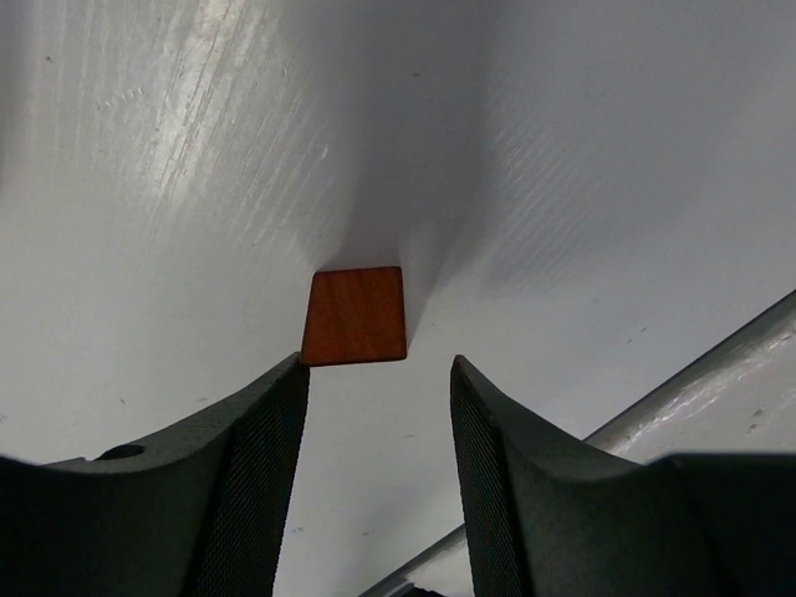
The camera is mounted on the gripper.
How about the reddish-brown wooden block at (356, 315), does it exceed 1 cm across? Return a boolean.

True

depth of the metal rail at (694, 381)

20.3 cm

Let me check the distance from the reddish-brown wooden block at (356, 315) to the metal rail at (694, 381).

15.2 cm

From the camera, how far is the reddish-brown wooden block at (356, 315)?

14.7 cm

